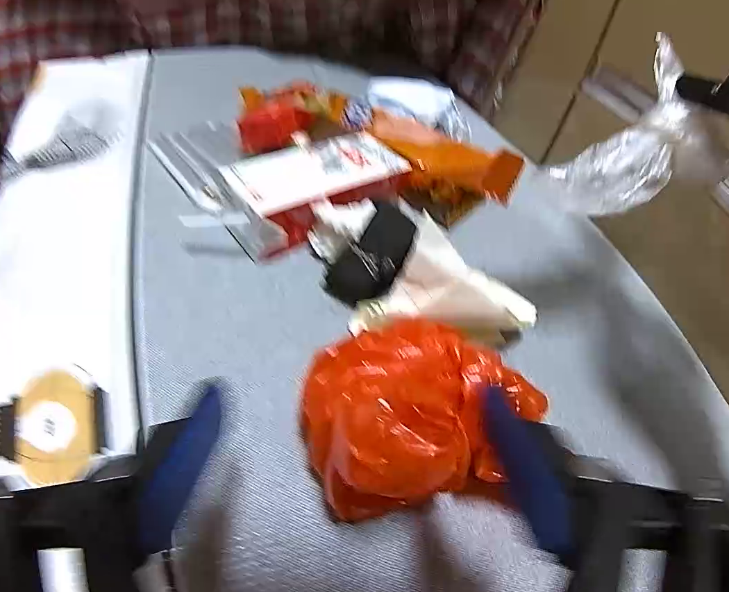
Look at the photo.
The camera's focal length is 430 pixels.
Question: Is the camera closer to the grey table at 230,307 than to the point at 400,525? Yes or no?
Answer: No.

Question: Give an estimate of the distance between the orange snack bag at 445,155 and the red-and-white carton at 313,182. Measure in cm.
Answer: Approx. 12.6 centimetres.

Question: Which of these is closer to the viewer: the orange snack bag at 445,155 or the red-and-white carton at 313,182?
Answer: The red-and-white carton.

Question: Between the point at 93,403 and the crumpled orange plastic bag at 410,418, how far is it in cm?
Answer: Approx. 14.1 centimetres.

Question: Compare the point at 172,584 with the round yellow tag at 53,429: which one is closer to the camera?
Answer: The point at 172,584.

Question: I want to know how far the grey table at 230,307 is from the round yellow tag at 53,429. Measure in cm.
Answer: Approx. 11.2 centimetres.

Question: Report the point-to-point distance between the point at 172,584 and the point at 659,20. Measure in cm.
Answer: Approx. 49.6 centimetres.

